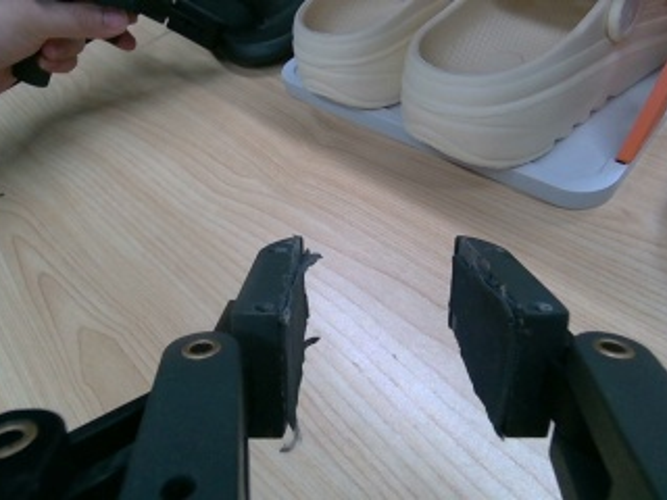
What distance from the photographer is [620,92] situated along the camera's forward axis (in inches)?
9.89

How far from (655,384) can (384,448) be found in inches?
5.25

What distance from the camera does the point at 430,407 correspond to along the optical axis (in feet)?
0.60

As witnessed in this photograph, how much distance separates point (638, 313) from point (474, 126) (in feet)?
0.36

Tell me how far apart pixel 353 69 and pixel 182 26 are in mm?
185

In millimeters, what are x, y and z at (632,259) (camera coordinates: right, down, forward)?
(137, 4, 204)

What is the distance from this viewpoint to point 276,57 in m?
0.35

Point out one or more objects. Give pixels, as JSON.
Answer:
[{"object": "clogs", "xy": [486, 71]}]

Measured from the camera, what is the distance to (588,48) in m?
0.21

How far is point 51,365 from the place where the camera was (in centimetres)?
23.5

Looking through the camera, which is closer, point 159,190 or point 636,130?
point 636,130

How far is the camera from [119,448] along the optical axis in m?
0.07

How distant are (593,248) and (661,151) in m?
0.08

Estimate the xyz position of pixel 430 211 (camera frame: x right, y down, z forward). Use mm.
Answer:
(53, -21, 244)

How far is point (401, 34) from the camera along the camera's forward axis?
10.13 inches

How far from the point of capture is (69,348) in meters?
0.24

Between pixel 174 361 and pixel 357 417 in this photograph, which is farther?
pixel 357 417

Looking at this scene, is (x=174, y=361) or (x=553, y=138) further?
(x=553, y=138)
